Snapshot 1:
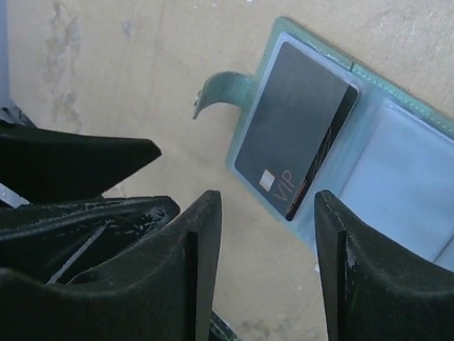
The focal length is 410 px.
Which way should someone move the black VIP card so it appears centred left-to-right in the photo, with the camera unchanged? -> Left.
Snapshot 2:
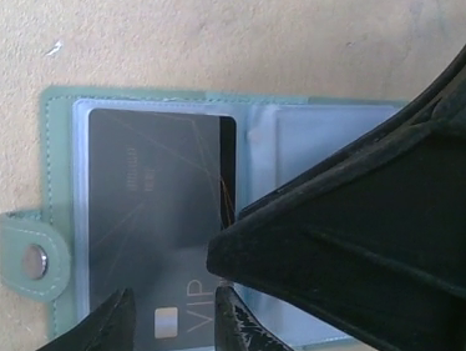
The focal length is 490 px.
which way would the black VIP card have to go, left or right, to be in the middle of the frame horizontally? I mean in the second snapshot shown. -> Right.
